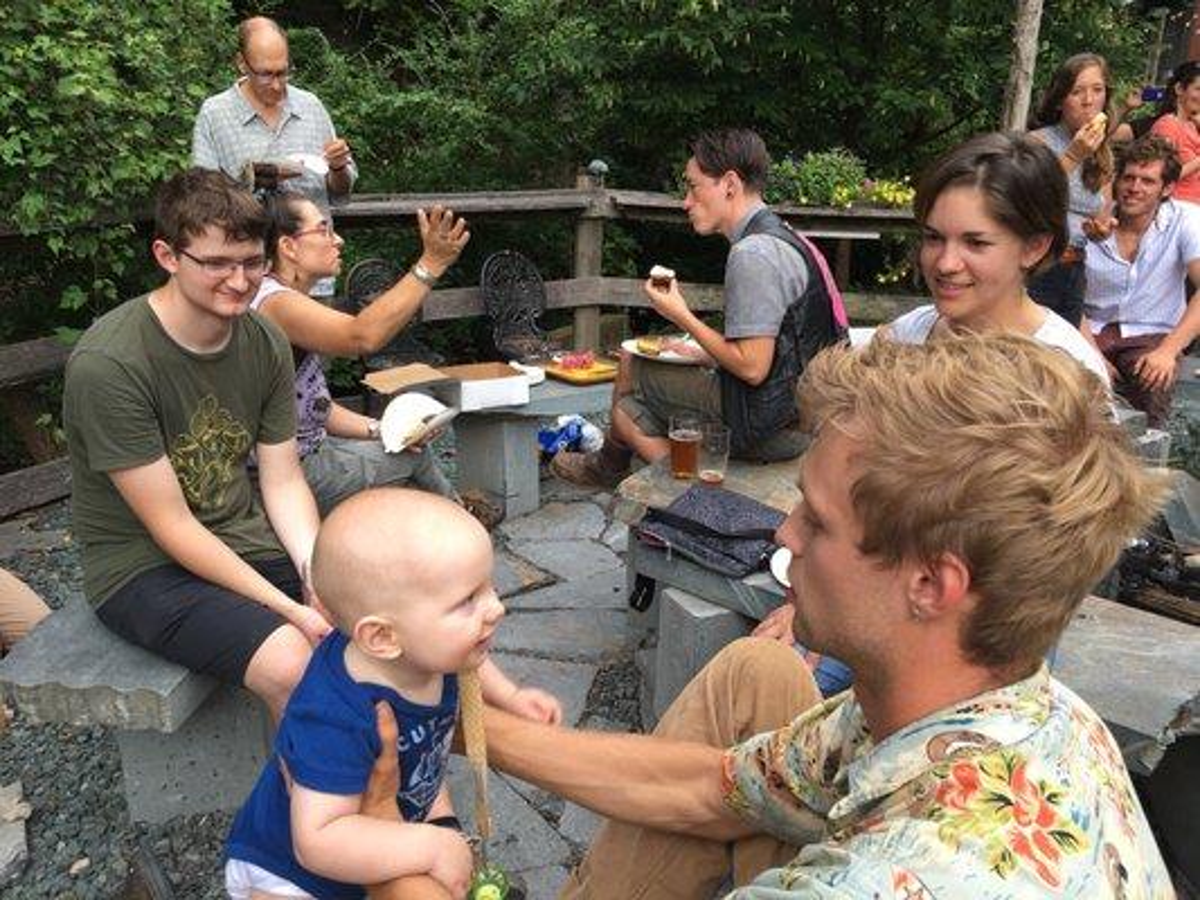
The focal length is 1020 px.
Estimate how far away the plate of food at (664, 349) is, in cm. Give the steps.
Endpoints: (620, 346), (705, 354)
True span ≈ 36.1 cm
Span in pixels = sqrt((705 - 620)^2 + (354 - 346)^2) = 85 px
Depth = focal length * true span / span in pixels = 1020 * 36.1 / 85 = 433.2 cm
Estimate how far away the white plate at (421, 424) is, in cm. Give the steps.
Endpoints: (386, 452), (455, 408)
True span ≈ 30.5 cm
Span in pixels = sqrt((455 - 386)^2 + (452 - 408)^2) = 82 px
Depth = focal length * true span / span in pixels = 1020 * 30.5 / 82 = 379.4 cm
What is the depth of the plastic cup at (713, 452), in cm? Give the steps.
Endpoints: (717, 421), (711, 483)
True span ≈ 22.0 cm
Span in pixels = sqrt((717 - 711)^2 + (483 - 421)^2) = 62 px
Depth = focal length * true span / span in pixels = 1020 * 22.0 / 62 = 361.9 cm
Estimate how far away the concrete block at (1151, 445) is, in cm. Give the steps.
Endpoints: (1153, 428), (1153, 467)
True span ≈ 13.4 cm
Span in pixels = 467 - 428 = 39 px
Depth = focal length * true span / span in pixels = 1020 * 13.4 / 39 = 350.5 cm
